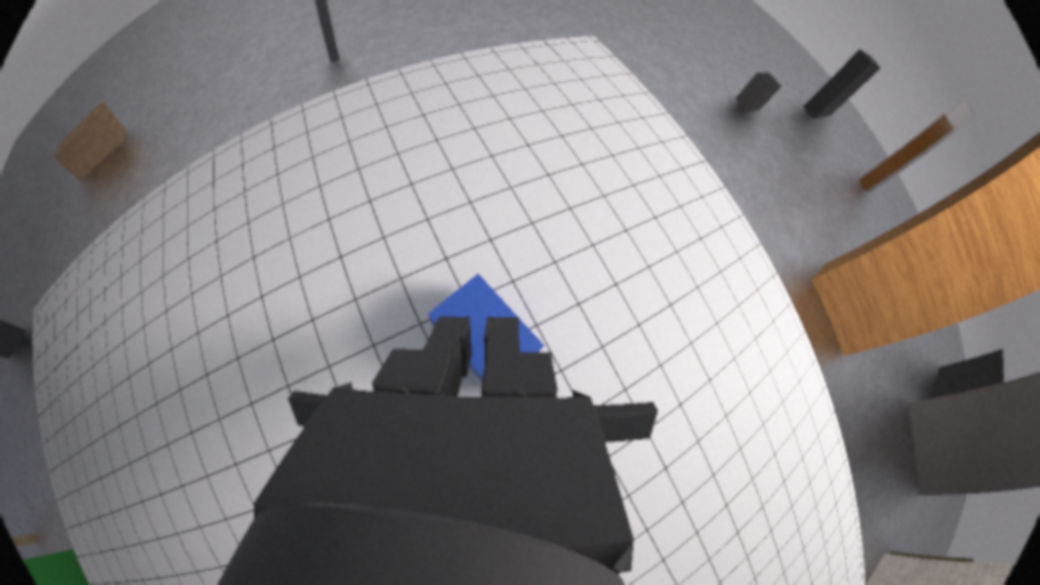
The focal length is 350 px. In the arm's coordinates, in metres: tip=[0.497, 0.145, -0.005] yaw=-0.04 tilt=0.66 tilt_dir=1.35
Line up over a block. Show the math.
Block: at (480, 307)
Spot straight below the gripper: (477, 342)
Gap right in the picture ~ 0.000 m
Gap up in the picture ~ 0.018 m
Picture right, in the arm's axes = (cos(yaw), sin(yaw)) = (cos(-0.04), sin(-0.04)) = (0.999, -0.040)
Picture up, in the arm's axes = (-sin(yaw), cos(yaw)) = (0.040, 0.999)
Move = gap right * picture right + gap up * picture up = 0.000 * (0.999, -0.040) + 0.018 * (0.040, 0.999) = (0.001, 0.018) m
Goal = tip + move = (0.497, 0.145) + (0.001, 0.018) = (0.498, 0.163) m
Distance to move = sqrt(0.001**2 + 0.018**2) = 0.018 m
Lined up before moving (within 0.02 m)? 0.018 < 0.02, so yes
